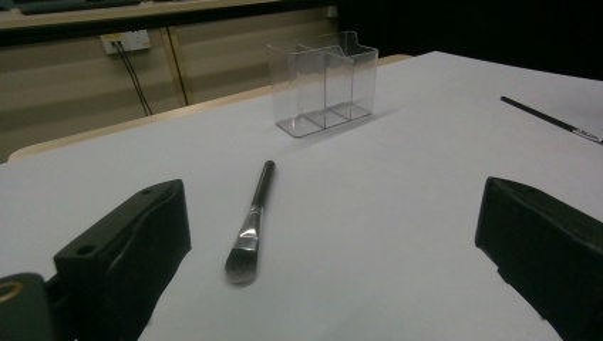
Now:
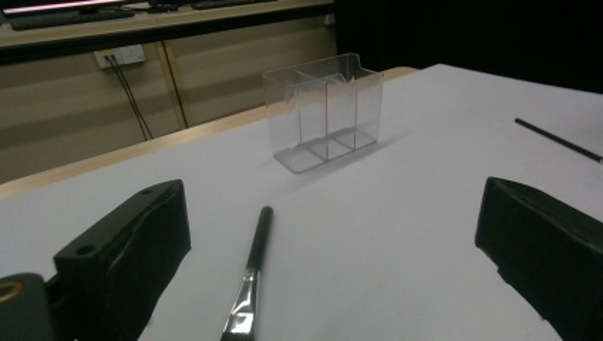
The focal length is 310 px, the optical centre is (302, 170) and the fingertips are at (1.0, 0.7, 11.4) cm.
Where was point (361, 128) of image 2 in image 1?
[357, 103]
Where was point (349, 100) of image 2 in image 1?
[345, 74]
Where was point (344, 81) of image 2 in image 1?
[343, 54]
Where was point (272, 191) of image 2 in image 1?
[273, 153]
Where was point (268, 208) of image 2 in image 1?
[270, 162]
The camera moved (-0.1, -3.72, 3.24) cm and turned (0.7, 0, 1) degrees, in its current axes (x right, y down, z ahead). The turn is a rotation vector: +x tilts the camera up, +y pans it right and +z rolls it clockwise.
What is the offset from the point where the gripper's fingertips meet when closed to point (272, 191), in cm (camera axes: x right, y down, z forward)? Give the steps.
Match in image 1: (273, 153)
Lens distortion: small
Without the rotation = (273, 153) rotated by (-0.7, 0, -1) degrees = (273, 157)
Parallax in y = 157 - 191 = -34 px
Pixels from centre = 157 - 170 = -13 px
Depth = (focal length × move down - pixels from centre × move ahead) / parallax = (310 × (-3.72) - (-13) × 3.24) / (-34) = (-1153.2 - (-42.12)) / (-34) = -1111.08 / (-34) = 32.7 cm
Right of the camera = (x - centre x) × depth / focal length = (272 - 302) × 32.7 / 310 = -3.2 cm
Down from the camera = (y - centre y) × depth / focal length = (191 - 170) × 32.7 / 310 = 2.2 cm
Offset = (right, down, depth) - fingertips = (-3.2, 2.2, 32.7) - (1.0, 0.7, 11.4) = (-4.2, 1.5, 21.3) cm
Between the fingers? no
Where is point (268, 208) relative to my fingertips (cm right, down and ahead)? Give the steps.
Match in image 1: (270, 162)
Lens distortion: small
Without the rotation = (270, 162) rotated by (-0.7, 0, -1) degrees = (270, 166)
Parallax in y = 166 - 208 = -42 px
Pixels from centre = 166 - 170 = -4 px
Depth = (focal length × move down - pixels from centre × move ahead) / parallax = (310 × (-3.72) - (-4) × 3.24) / (-42) = (-1153.2 - (-12.96)) / (-42) = -1140.24 / (-42) = 27.1 cm
Right of the camera = (x - centre x) × depth / focal length = (268 - 302) × 27.1 / 310 = -3.0 cm
Down from the camera = (y - centre y) × depth / focal length = (208 - 170) × 27.1 / 310 = 3.3 cm
Offset = (right, down, depth) - fingertips = (-3.0, 3.3, 27.1) - (1.0, 0.7, 11.4) = (-4.0, 2.6, 15.7) cm
Between the fingers? no
